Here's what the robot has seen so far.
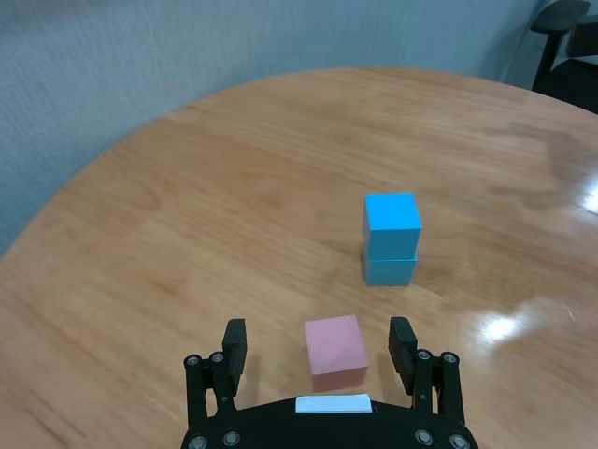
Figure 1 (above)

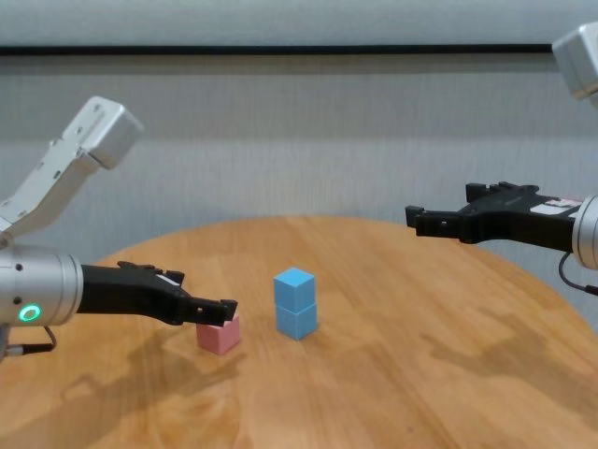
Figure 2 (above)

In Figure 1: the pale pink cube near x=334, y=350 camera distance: 7.7 in.
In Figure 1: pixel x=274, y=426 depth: 4.1 in.
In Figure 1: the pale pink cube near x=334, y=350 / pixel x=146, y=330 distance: 5.1 in.
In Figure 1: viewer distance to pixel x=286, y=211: 12.0 in.
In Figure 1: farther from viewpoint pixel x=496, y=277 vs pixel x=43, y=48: Pixel x=43, y=48.
